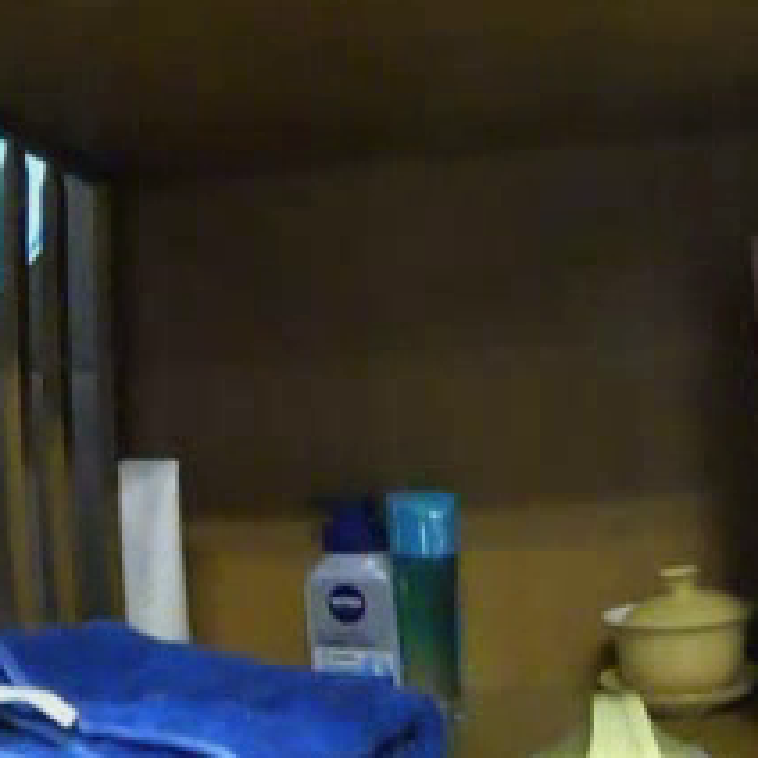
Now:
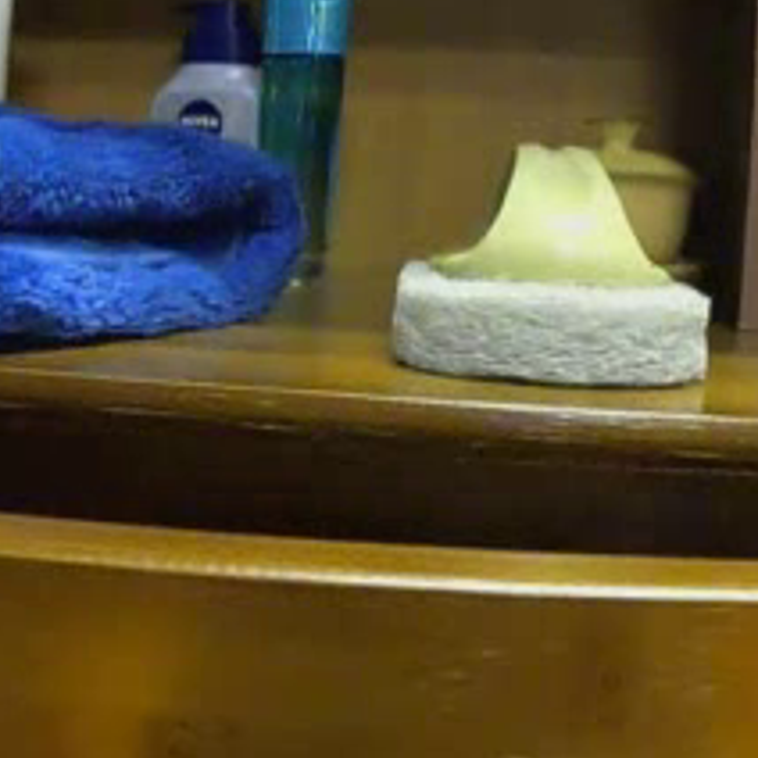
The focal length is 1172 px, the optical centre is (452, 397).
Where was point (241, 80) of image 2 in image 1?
[374, 567]
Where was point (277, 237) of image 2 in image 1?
[427, 733]
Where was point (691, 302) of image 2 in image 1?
out of view
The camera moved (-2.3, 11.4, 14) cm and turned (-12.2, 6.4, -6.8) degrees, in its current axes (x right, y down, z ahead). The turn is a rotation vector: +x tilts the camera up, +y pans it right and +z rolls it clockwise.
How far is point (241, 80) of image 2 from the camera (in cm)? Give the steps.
Match in image 1: (374, 567)
Lens distortion: too large to triangulate
Estimated depth ≈ 49.3 cm
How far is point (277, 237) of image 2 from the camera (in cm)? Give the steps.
Match in image 1: (427, 733)
Lens distortion: too large to triangulate
Estimated depth ≈ 36.6 cm
